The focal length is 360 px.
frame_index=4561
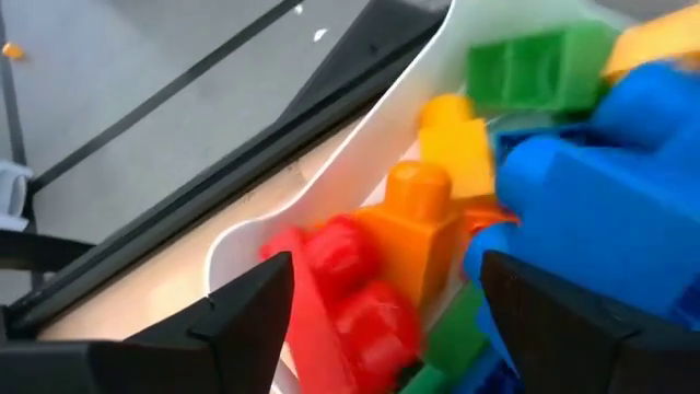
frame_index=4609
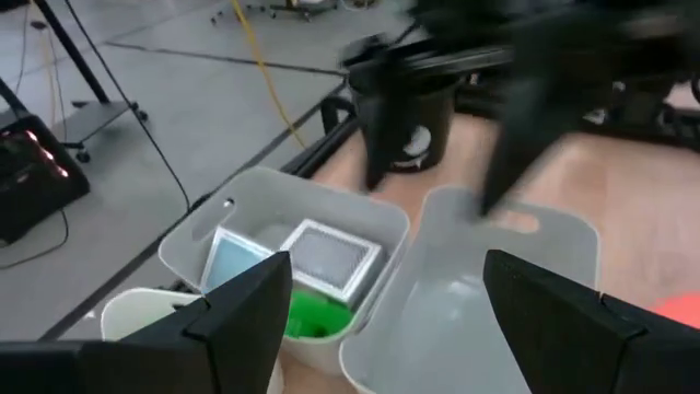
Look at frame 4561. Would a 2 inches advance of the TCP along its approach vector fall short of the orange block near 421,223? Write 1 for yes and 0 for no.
0
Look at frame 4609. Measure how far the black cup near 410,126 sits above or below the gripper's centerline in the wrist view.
0.9 inches up.
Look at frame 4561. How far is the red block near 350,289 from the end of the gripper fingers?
1.1 inches.
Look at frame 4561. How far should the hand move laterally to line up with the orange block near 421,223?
0.6 inches right.
